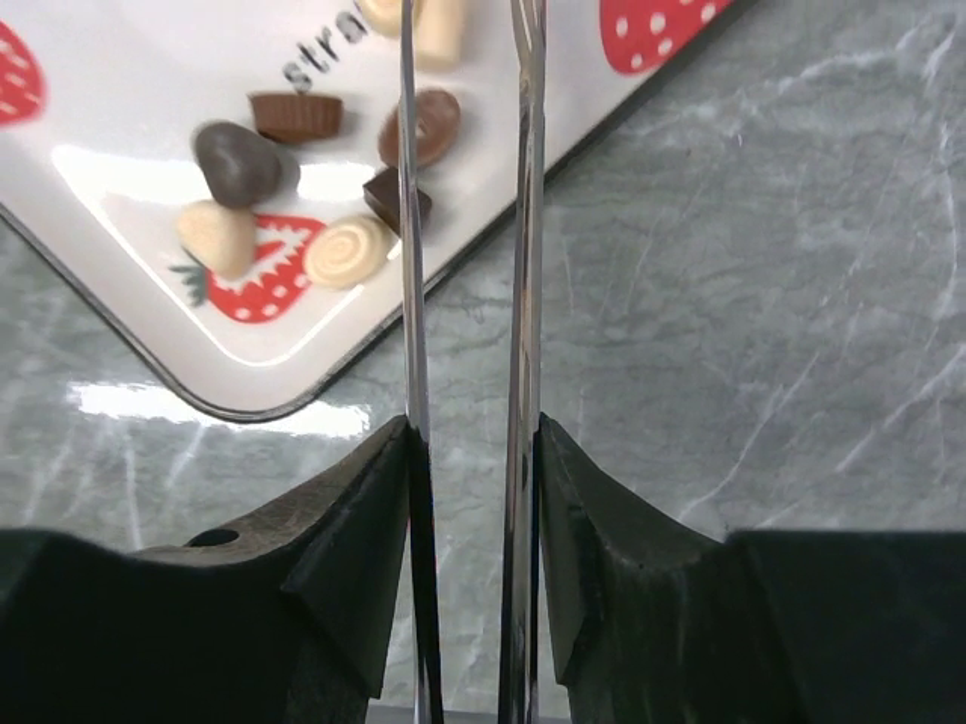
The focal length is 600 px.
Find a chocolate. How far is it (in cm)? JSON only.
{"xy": [287, 116], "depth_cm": 22.8}
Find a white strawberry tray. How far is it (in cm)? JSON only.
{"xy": [109, 82], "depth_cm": 24.4}
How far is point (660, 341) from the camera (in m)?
0.267
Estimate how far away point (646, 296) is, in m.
0.264
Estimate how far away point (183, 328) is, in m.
0.255
